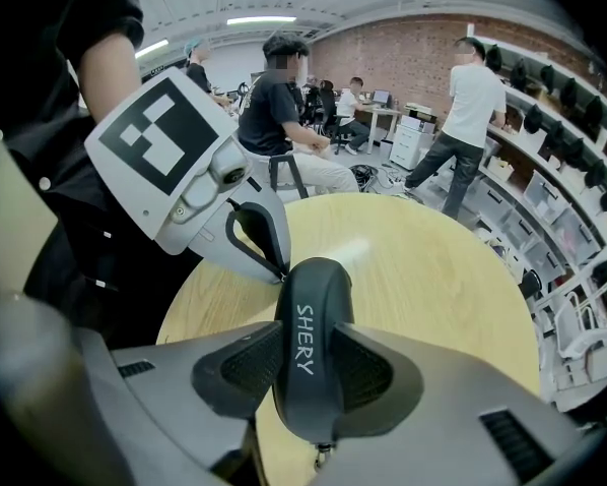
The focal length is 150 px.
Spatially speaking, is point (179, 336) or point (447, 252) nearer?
point (179, 336)

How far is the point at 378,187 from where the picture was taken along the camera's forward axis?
1.697 metres

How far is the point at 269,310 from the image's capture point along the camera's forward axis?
0.555ft

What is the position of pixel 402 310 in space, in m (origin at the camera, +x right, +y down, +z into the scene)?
(0.118, 0.081, 0.155)

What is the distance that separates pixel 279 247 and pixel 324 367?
120mm

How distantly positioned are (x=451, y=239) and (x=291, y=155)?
0.778 m

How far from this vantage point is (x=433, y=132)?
1585 millimetres

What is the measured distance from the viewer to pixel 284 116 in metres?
0.616

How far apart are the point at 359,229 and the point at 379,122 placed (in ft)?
11.514

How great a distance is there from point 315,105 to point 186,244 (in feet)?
12.885

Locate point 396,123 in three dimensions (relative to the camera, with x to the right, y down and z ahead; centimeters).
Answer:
(167.9, -221.3, 215.4)

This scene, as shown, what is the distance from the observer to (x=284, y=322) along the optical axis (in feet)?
0.369

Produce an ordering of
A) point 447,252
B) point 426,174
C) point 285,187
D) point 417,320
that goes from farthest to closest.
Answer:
point 426,174, point 285,187, point 447,252, point 417,320

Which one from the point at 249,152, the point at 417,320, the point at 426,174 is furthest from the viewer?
the point at 426,174

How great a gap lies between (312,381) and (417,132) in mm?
2672

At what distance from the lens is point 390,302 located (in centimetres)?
16.3

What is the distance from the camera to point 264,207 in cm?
14.9

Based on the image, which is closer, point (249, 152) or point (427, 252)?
point (427, 252)

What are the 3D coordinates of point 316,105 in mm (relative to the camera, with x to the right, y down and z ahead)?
(248, -2957, 2673)

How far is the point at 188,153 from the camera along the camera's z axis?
81mm

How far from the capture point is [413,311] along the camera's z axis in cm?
15.2

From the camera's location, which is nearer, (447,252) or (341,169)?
(447,252)

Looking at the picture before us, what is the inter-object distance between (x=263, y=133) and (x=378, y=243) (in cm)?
80.4
